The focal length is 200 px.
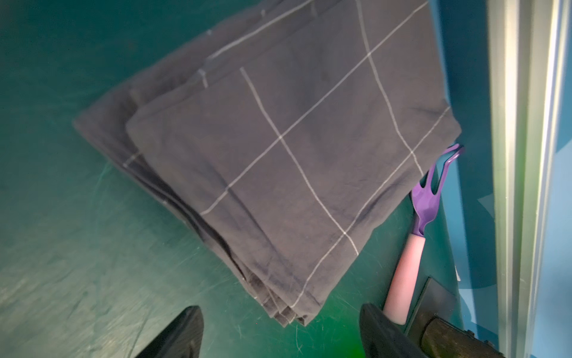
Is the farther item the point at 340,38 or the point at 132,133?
the point at 340,38

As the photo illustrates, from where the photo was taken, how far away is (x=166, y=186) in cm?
10.7

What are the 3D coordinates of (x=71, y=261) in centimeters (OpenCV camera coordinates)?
(-10.3, 3.5, 9.7)

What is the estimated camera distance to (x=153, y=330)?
12.1 cm

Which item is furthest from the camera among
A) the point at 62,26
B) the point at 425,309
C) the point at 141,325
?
the point at 425,309

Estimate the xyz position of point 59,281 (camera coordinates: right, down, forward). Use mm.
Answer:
(-108, 44, 96)

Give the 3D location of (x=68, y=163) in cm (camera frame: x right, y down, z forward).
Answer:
(-9.7, -0.9, 9.0)

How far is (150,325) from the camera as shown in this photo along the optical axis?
0.12 meters

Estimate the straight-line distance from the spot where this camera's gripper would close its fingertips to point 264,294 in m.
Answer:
0.05

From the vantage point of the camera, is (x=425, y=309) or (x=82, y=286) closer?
(x=82, y=286)

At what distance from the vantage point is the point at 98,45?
0.09 meters

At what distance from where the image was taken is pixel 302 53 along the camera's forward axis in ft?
0.41

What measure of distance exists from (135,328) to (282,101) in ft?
0.50

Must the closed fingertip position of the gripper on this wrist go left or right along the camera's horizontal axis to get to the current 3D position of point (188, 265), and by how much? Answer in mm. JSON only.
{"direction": "left", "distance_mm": 59}

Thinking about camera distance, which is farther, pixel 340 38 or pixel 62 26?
pixel 340 38

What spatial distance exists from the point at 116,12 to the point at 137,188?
0.249ft

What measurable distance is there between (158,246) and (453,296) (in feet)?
1.47

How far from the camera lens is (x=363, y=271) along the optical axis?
21.2 centimetres

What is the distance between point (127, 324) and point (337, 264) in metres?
0.14

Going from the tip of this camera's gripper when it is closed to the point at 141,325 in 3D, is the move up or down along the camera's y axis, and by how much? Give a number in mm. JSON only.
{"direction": "down", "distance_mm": 28}

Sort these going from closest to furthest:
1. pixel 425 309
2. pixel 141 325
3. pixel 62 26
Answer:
pixel 62 26 < pixel 141 325 < pixel 425 309

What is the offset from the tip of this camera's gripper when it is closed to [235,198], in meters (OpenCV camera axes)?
(-0.029, -0.042, 0.026)

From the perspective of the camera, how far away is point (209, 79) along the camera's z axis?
10.6 centimetres

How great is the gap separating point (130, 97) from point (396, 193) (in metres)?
0.20

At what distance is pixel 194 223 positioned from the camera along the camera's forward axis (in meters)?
0.11

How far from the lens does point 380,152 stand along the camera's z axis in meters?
0.17

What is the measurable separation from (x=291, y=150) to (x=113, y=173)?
9.9 cm
